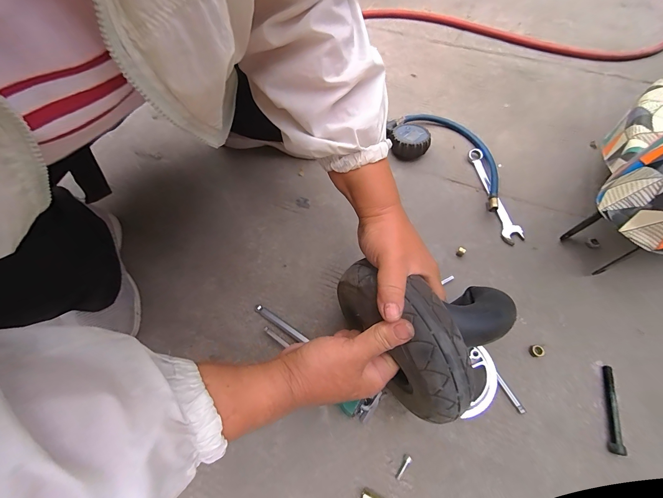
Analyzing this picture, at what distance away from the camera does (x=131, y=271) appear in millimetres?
483

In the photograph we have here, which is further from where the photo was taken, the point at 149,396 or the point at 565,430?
the point at 565,430

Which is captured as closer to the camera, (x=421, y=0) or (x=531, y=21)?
(x=531, y=21)

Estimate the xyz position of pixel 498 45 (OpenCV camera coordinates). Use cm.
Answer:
(39.7, -48.3, 71.5)

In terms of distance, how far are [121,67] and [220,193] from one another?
0.40 metres

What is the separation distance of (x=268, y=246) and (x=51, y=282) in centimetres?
27.2

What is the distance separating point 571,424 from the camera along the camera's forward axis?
37.0cm

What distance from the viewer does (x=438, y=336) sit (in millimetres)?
247

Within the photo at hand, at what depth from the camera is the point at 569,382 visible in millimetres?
390

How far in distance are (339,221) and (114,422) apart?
15.81 inches

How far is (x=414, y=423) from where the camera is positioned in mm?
376

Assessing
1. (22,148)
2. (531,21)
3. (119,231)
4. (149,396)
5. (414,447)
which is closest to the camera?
(22,148)

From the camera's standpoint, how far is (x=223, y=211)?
0.53 m

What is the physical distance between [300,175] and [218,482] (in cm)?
46.4

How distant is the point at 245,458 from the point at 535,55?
38.30 inches

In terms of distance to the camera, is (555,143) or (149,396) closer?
(149,396)

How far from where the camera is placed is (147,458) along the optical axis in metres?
0.16

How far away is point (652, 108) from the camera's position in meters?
0.42

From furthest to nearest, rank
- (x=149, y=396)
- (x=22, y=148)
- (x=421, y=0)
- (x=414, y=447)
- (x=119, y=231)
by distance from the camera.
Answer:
1. (x=421, y=0)
2. (x=119, y=231)
3. (x=414, y=447)
4. (x=149, y=396)
5. (x=22, y=148)

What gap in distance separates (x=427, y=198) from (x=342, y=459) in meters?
0.41

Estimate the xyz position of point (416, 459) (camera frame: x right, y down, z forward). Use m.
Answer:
(0.101, 0.250, 0.359)

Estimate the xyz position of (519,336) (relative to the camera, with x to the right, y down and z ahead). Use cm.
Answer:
(25.9, 12.0, 41.5)

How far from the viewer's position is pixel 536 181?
53.9 cm
